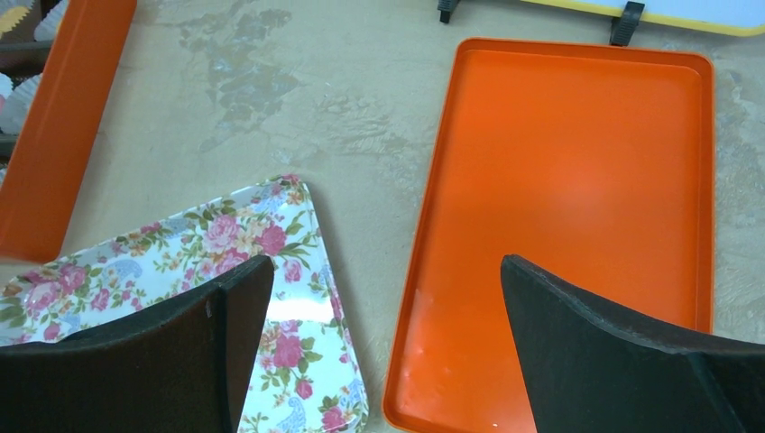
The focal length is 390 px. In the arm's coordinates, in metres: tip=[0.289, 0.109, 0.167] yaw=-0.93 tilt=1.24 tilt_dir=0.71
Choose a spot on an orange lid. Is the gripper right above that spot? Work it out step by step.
Orange lid: at (577, 180)
Going straight down, the gripper lands at: (426, 310)
Gap right in the image ≈ 0.121 m
Gap up in the image ≈ 0.096 m
Image right, in the arm's axes = (cos(yaw), sin(yaw)) = (cos(-0.93), sin(-0.93)) = (0.598, -0.802)
Image up, in the arm's axes = (-sin(yaw), cos(yaw)) = (0.802, 0.598)
Move = gap right × image right + gap up × image up = 0.121 × (0.598, -0.802) + 0.096 × (0.802, 0.598) = (0.149, -0.040) m
Target = tip + move = (0.289, 0.109) + (0.149, -0.040) = (0.438, 0.069) m
Distance to move = √(0.149² + (-0.040)²) = 0.154 m
Lined up (within 0.02 m)? 0.154 ≥ 0.02, so no
